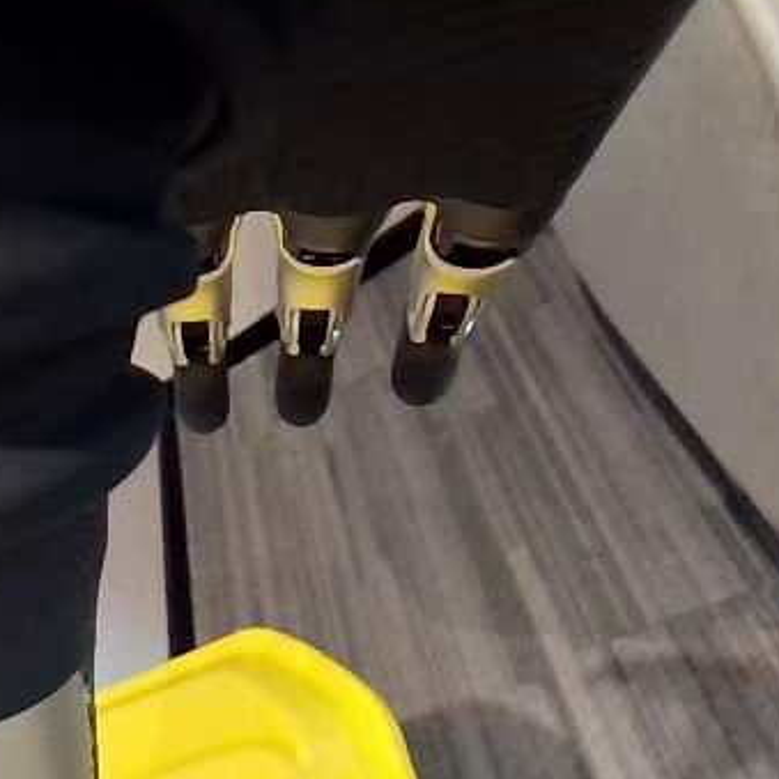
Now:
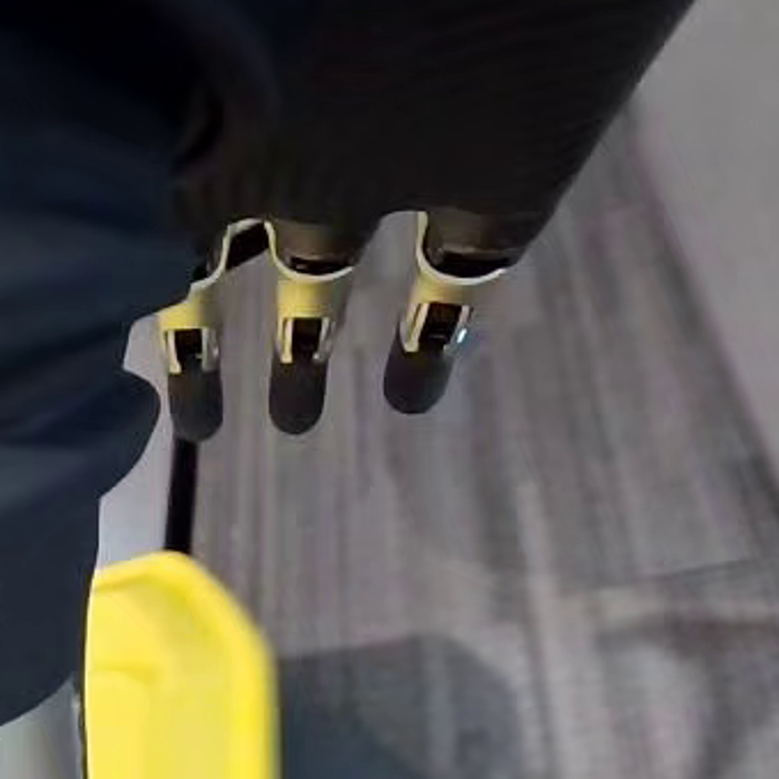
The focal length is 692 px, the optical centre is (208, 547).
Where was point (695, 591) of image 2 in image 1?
[702, 630]
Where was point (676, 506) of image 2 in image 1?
[663, 553]
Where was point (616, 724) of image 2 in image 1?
[660, 771]
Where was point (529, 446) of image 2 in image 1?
[512, 516]
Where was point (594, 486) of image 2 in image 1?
[581, 544]
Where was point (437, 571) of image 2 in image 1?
[449, 644]
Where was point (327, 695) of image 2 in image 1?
out of view
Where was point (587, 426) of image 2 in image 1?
[561, 491]
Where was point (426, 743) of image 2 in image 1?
out of view
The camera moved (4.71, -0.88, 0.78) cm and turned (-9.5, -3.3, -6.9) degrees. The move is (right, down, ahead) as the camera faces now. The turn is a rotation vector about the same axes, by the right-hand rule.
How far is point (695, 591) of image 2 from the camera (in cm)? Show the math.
Match in image 1: (702, 630)
Lens distortion: small
Without the rotation = (702, 630) rotated by (9.5, 3.3, 6.9) degrees = (750, 579)
Shift in x = 750 - 695 = 55 px
Pixels from centre = 750 - 208 = 542 px
Depth = (focal length * move right - pixels from centre * move ahead) / shift = (692 * 4.71 - 542 * 0.78) / 55 = (3259.32 - 422.76) / 55 = 2836.56 / 55 = 51.6 cm
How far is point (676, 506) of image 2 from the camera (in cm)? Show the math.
Match in image 1: (663, 553)
Lens distortion: small
Without the rotation = (663, 553) rotated by (9.5, 3.3, 6.9) degrees = (728, 496)
Shift in x = 728 - 676 = 52 px
Pixels from centre = 728 - 208 = 520 px
Depth = (focal length * move right - pixels from centre * move ahead) / shift = (692 * 4.71 - 520 * 0.78) / 52 = (3259.32 - 405.6) / 52 = 2853.72 / 52 = 54.9 cm
